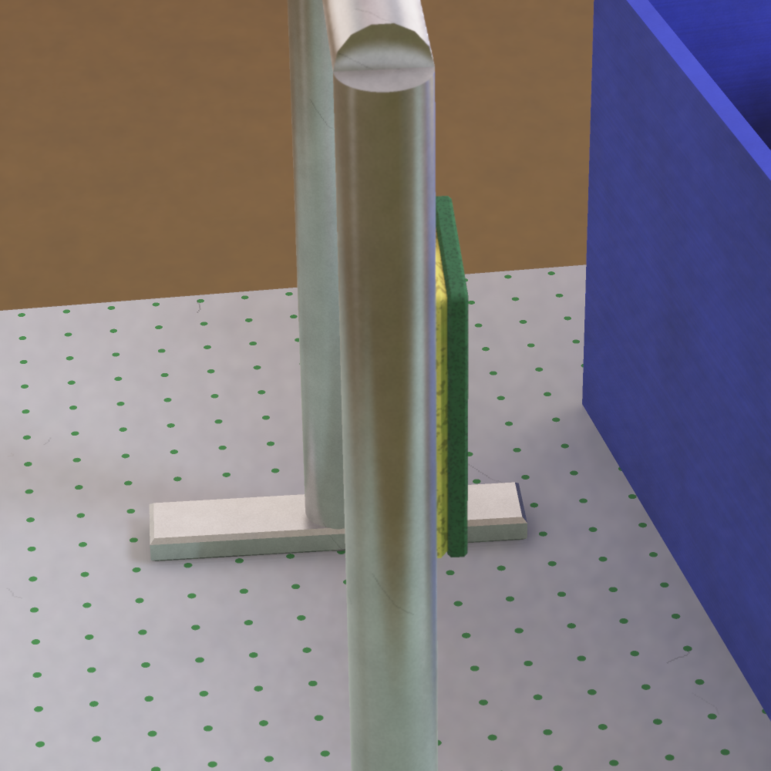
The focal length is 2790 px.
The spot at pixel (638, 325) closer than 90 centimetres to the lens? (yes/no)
No.
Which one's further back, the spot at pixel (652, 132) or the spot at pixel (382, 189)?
The spot at pixel (652, 132).
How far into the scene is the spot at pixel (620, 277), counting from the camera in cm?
Approximately 119.6 centimetres.
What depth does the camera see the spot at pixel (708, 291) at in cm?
Approximately 108.5 centimetres.
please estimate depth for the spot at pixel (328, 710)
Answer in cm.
Approximately 109.9 centimetres.
